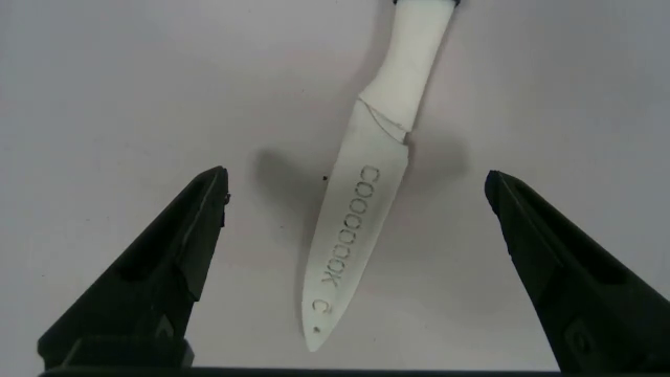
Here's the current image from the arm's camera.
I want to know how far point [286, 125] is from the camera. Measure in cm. 15.5 cm
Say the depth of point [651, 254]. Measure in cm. 16.3 cm
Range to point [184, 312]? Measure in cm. 9.1 cm
